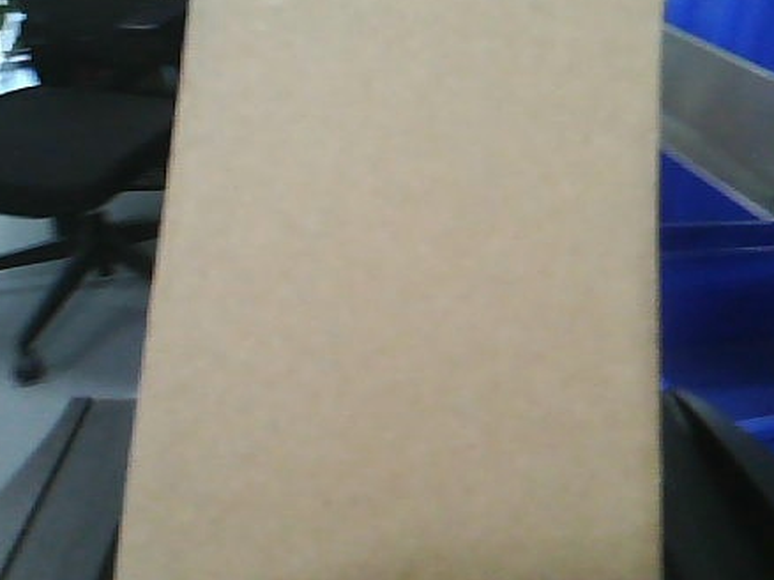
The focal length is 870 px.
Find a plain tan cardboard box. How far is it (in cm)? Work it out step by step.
Position in the image: (402, 262)
Opposite edges: (161, 240), (655, 244)
Size in pixels = √((655 − 161)² + (244 − 240)²) = 494 px
Physical size ≈ 4.5 cm
Distance = focal length × physical size / size in pixels = 870 × 4.5 / 494 = 7.9 cm
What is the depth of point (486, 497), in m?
0.073
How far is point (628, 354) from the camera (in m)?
0.076
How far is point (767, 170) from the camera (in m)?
0.718
